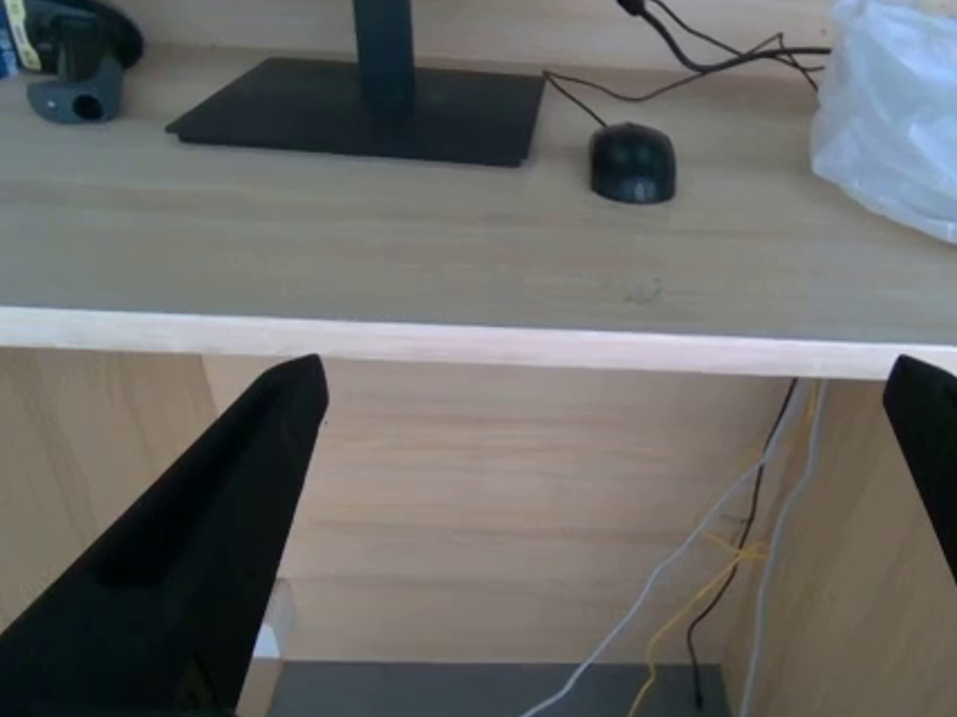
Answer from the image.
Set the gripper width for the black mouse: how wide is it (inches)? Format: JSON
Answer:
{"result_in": 2.0}
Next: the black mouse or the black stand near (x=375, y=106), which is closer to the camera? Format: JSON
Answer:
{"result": "black mouse"}
